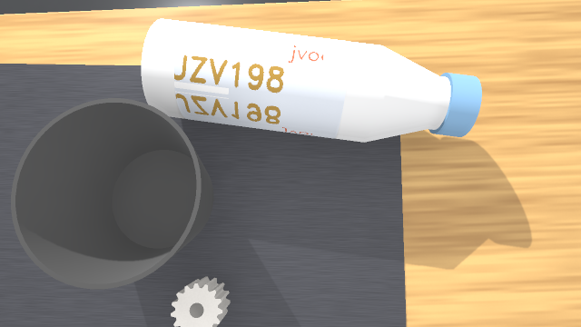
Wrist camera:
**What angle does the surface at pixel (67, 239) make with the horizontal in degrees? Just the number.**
81

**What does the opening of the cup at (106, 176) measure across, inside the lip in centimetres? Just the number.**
6.9

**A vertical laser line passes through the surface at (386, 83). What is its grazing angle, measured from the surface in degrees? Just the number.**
71

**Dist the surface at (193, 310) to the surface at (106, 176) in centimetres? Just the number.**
8.1

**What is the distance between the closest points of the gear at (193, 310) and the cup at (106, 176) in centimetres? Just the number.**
1.6

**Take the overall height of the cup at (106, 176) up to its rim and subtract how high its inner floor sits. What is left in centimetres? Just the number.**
5.3

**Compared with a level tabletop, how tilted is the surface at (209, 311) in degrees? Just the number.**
0

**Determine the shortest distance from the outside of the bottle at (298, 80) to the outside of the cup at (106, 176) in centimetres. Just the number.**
0.9

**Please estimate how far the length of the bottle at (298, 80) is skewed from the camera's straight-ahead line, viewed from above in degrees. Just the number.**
77

